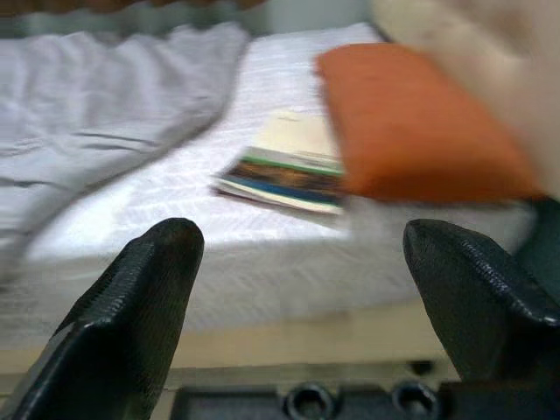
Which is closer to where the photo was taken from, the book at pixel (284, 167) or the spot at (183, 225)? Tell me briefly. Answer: The spot at (183, 225), by the look of it.
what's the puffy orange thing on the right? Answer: A pillow or cushion
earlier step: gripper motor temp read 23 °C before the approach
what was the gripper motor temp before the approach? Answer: It was 23 °C.
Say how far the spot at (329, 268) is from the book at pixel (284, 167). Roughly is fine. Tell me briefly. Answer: roughly 183 mm
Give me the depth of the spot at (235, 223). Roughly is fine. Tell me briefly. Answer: Estimated at 517 mm.
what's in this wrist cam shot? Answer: A blurry view past two black gripper fingers of a bed with a pale sheet, a grey blanket or cloth, a book or magazine and an orange cushion.
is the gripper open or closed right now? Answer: The gripper is open.
